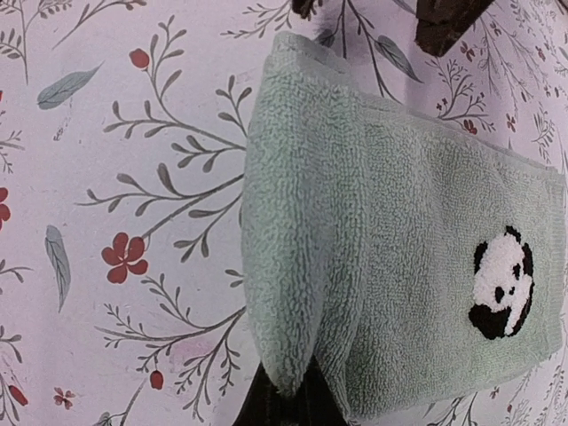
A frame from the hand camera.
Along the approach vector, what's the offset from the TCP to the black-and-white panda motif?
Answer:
34 mm
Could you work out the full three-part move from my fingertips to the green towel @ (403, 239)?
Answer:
Right 44 mm / up 30 mm / forward 33 mm
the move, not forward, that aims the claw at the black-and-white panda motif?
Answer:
Right 110 mm / up 0 mm
